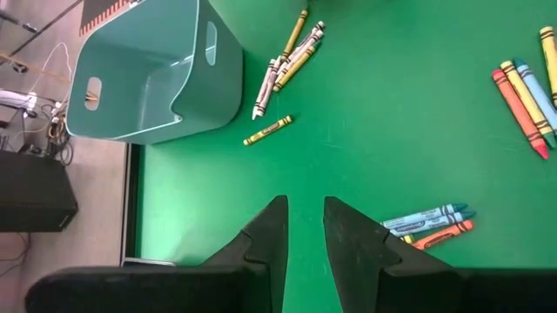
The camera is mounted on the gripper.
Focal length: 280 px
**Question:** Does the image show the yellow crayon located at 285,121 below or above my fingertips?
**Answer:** above

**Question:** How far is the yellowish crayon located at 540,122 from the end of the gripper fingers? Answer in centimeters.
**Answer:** 25.9 cm

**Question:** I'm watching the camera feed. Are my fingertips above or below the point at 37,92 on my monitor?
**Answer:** below

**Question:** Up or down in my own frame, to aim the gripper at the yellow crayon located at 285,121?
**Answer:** down

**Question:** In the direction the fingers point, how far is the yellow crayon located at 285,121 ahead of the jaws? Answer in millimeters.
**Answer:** 273 mm

